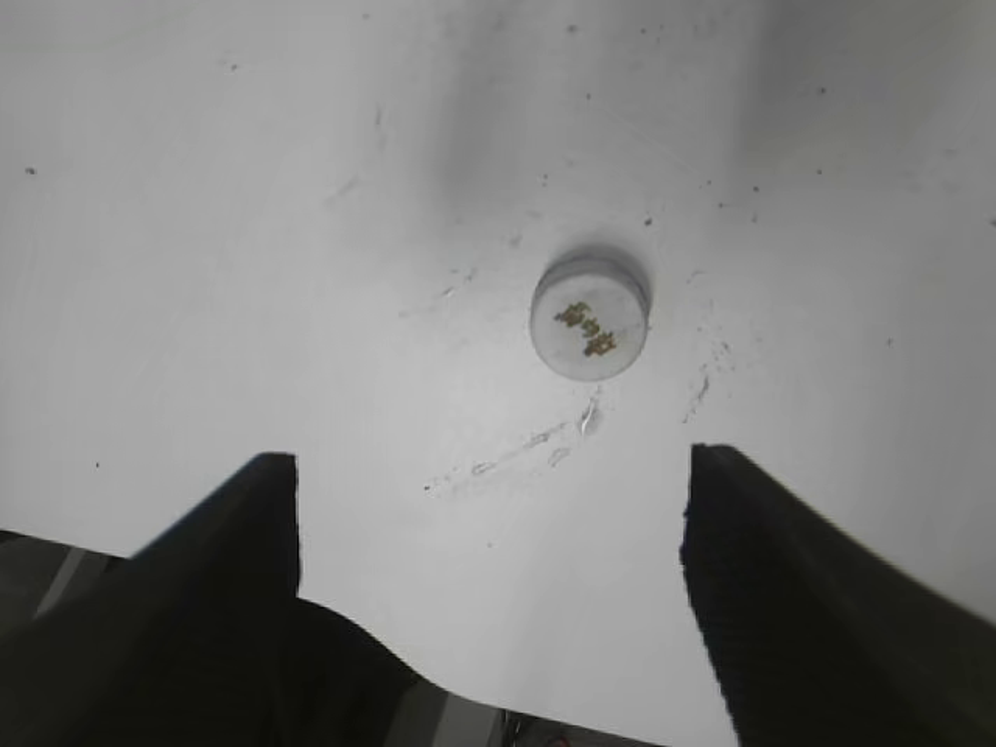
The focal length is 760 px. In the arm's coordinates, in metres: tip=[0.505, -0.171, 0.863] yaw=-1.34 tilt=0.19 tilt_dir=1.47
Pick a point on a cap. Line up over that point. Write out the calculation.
Cap: at (590, 319)
Spot straight below the gripper: (540, 347)
Offset right in the picture: about 0.012 m
Offset up in the picture: about 0.007 m
Picture right, in the arm's axes = (cos(yaw), sin(yaw)) = (cos(-1.34), sin(-1.34)) = (0.229, -0.973)
Picture up, in the arm's axes = (-sin(yaw), cos(yaw)) = (0.973, 0.229)
Move = offset right * picture right + offset up * picture up = 0.012 * (0.229, -0.973) + 0.007 * (0.973, 0.229) = (0.010, -0.010) m
New position = tip + move = (0.505, -0.171) + (0.010, -0.010) = (0.515, -0.181) m
Distance to move = sqrt(0.010^2 + (-0.010)^2) = 0.014 m
Lined up before the move (within 0.02 m)? 0.014 < 0.02, so yes
